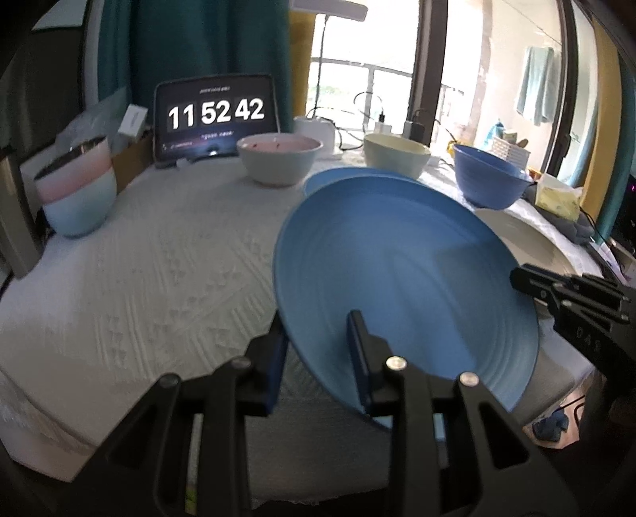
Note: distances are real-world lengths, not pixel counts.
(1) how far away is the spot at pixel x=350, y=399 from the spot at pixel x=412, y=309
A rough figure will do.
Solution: 85 millimetres
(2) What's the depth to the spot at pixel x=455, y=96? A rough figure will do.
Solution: 1698 millimetres
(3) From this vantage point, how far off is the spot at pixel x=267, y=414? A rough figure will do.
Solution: 67 millimetres
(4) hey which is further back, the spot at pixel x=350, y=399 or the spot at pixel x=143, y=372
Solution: the spot at pixel x=143, y=372
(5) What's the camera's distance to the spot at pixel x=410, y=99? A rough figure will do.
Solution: 576 millimetres
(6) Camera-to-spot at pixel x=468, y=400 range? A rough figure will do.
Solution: 57 millimetres
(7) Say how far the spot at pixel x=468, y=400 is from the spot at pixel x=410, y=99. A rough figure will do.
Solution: 765 millimetres
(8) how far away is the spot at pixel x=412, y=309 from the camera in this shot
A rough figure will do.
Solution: 148 millimetres
